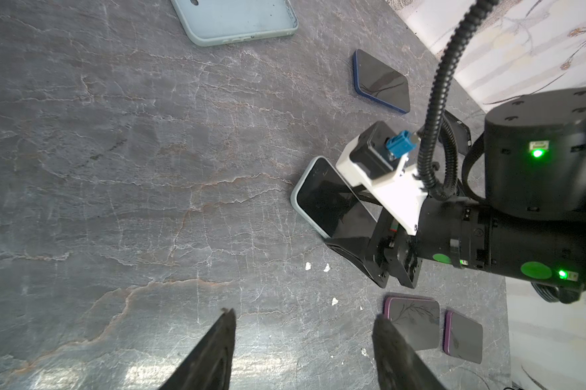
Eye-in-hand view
From the camera's perspective, should a hand pushing the blue-edged dark phone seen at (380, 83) sideways toward the gripper start on its left or right side? -> Right
If the gripper visits the blue-edged dark phone and then comes home, is the outward part of the trip rightward as seen from the wrist camera? -> Yes
